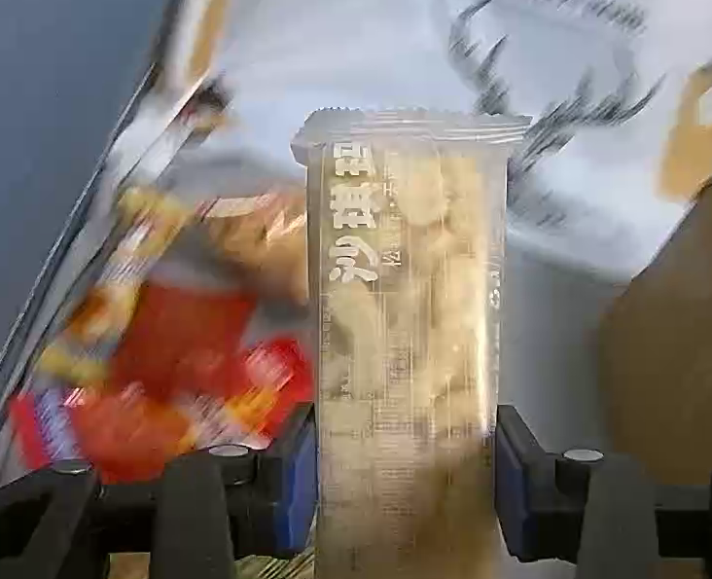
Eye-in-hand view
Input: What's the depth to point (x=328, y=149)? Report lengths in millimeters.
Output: 149 millimeters
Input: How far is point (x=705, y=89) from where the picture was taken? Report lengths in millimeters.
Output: 530 millimeters
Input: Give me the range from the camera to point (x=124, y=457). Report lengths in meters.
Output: 0.275 meters
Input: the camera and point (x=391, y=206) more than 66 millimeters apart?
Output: Yep
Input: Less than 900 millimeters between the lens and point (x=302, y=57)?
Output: Yep
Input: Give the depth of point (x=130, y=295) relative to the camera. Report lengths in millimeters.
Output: 321 millimeters
